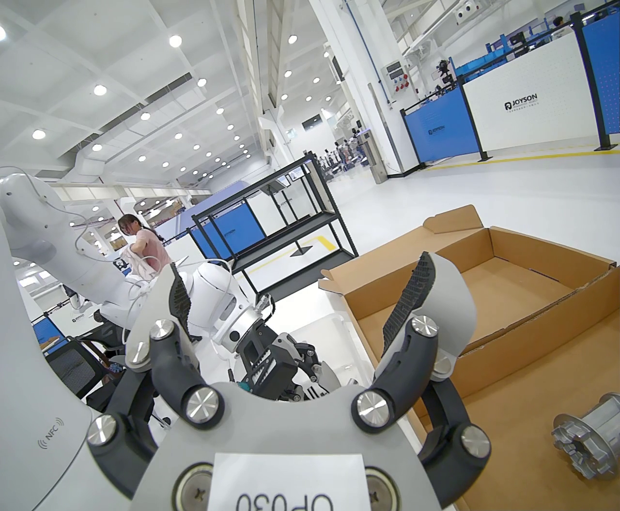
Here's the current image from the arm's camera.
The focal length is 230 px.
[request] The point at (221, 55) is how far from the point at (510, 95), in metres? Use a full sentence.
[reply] In the real scene, the point at (510, 95) and the point at (221, 55) are separated by 4.520 m, point to point.
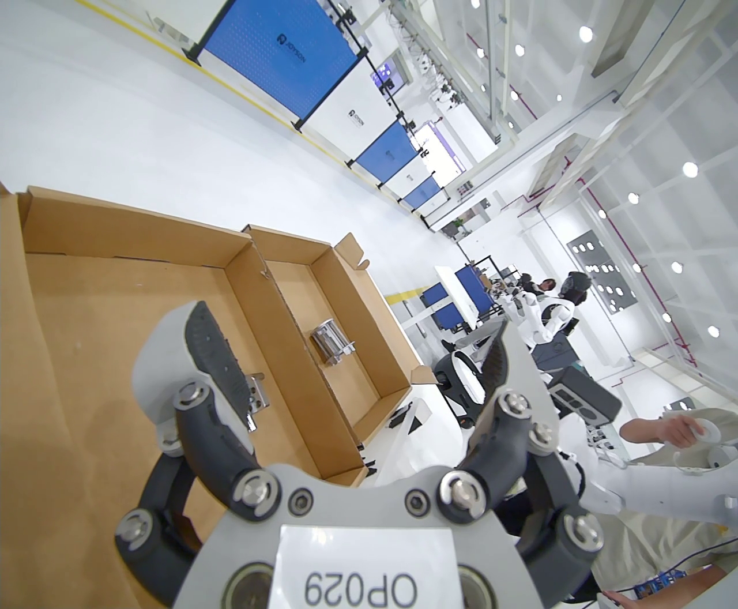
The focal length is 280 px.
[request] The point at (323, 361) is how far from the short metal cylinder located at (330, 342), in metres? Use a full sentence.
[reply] In the real scene, the short metal cylinder located at (330, 342) and the point at (323, 361) are separated by 0.038 m, point to point.
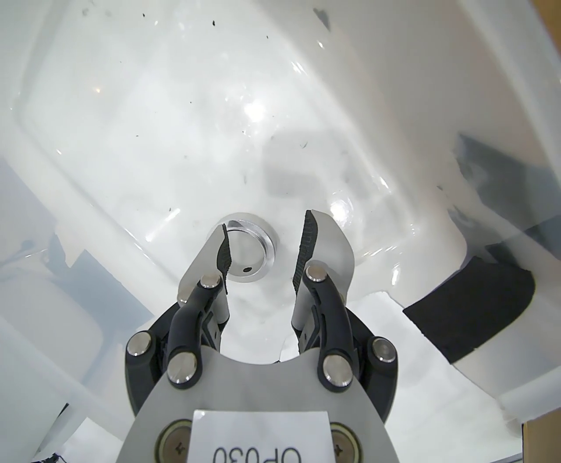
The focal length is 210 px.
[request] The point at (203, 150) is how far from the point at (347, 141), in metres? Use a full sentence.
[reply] In the real scene, the point at (347, 141) and the point at (203, 150) are separated by 0.089 m, point to point.
